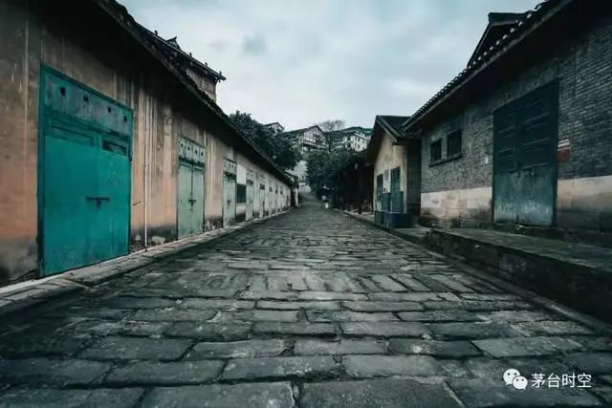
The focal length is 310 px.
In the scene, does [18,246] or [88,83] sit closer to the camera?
[18,246]

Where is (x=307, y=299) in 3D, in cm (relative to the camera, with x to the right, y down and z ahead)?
(2, 109, 354)

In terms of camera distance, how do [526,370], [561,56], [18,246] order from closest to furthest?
[526,370], [18,246], [561,56]

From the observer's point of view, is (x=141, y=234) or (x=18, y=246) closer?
(x=18, y=246)

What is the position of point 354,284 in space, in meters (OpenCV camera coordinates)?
(0.65, 1.09, 4.22)

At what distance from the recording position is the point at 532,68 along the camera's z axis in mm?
6426

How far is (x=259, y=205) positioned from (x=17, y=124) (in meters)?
15.6

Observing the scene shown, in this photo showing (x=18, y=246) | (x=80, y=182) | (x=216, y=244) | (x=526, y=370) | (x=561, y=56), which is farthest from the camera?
(x=216, y=244)

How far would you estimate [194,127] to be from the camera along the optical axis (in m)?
8.85

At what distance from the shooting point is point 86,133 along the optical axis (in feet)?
15.2

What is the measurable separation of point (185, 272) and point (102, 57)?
3.73 metres

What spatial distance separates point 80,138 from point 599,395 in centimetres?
606

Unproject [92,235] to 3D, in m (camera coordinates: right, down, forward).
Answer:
(-3.28, 0.48, 4.78)

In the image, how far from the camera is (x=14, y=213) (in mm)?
3564

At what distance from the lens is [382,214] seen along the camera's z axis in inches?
512

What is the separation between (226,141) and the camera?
1177 cm

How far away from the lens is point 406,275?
15.6 feet

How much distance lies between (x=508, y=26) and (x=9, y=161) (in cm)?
1307

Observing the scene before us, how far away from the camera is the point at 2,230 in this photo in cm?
343

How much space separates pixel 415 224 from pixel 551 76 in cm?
771

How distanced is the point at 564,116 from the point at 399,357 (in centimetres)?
579

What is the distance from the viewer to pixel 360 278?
453cm
